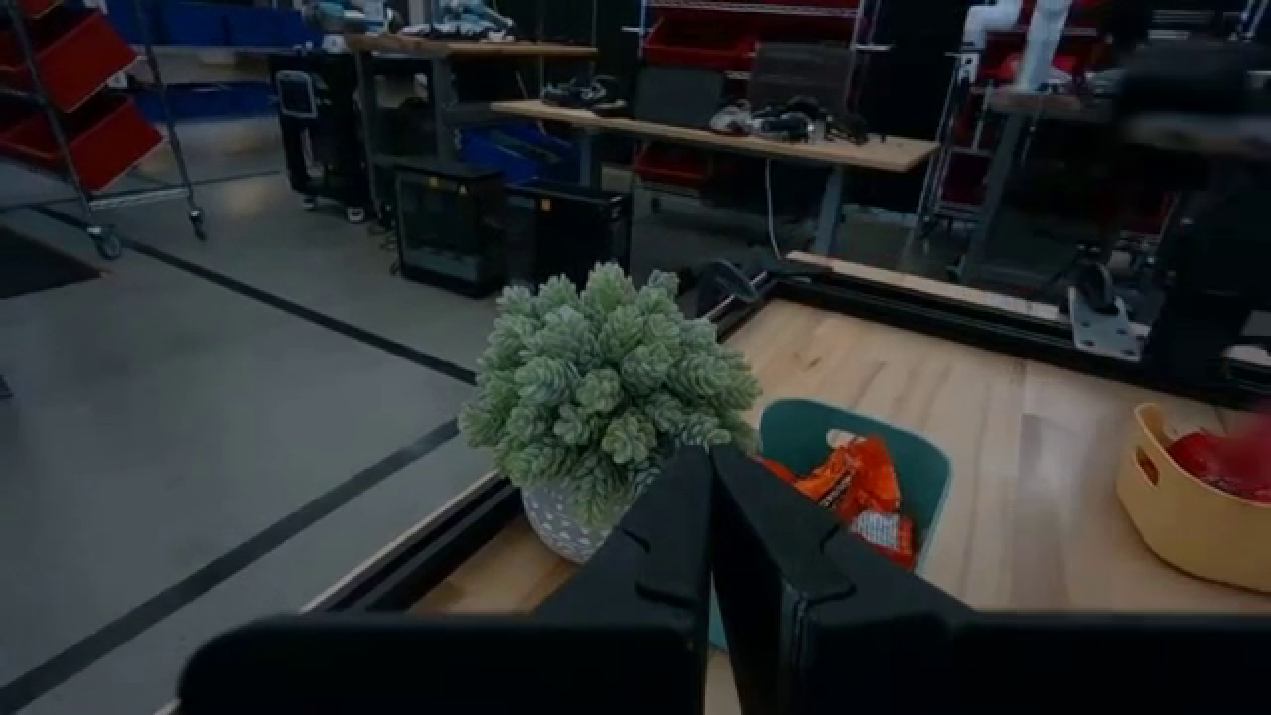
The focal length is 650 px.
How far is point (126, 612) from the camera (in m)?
1.271
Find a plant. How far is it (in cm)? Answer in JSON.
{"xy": [610, 384], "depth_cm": 27.2}
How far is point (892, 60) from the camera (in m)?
3.185
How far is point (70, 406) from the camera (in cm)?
191.5
